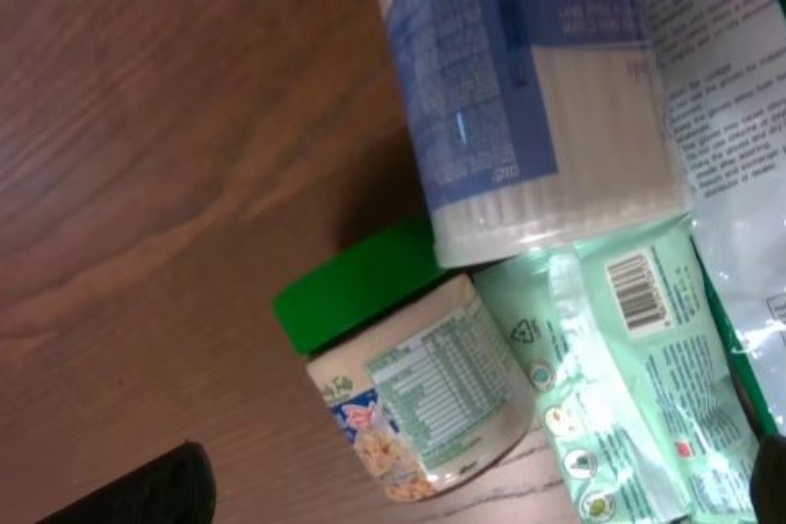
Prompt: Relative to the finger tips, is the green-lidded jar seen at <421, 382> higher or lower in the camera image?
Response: higher

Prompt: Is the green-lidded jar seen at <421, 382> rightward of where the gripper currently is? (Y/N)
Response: N

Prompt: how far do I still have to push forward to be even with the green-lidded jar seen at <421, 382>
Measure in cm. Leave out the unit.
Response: 6.6

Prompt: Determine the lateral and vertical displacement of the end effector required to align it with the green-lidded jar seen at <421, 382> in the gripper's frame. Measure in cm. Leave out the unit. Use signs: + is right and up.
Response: (-1.6, -2.3)

